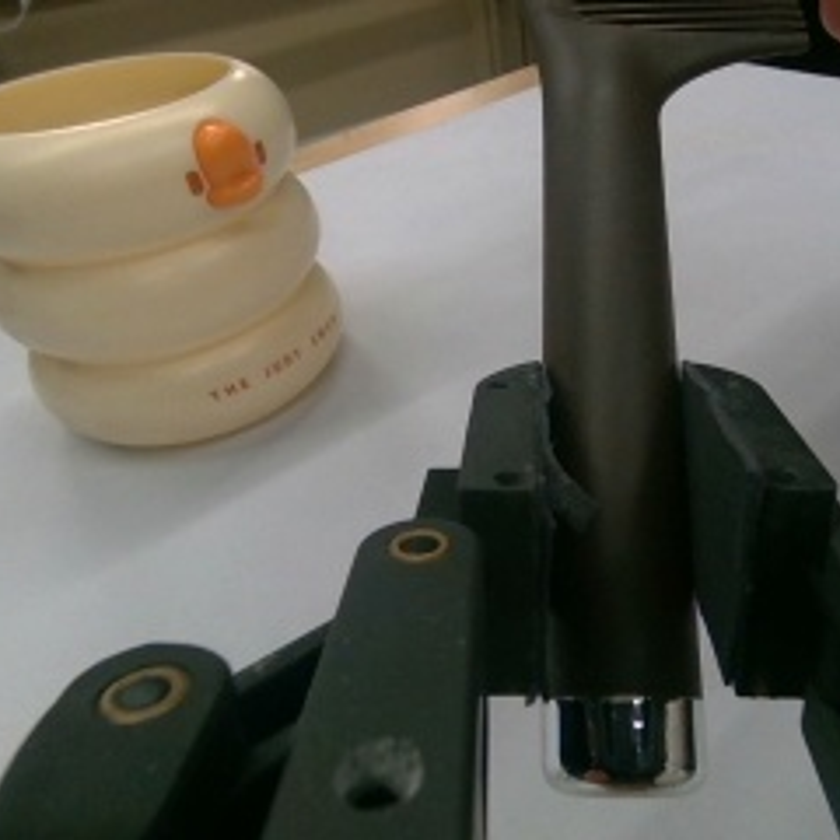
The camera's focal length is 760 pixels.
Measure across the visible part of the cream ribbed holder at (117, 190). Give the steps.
True size ≈ 12.8 cm
Edges: (81, 67), (178, 443)
Size in pixels = √((178 - 81)² + (443 - 67)²) = 388 px
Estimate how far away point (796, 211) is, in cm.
34.2
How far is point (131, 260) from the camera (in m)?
0.21
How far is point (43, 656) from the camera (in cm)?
18.7
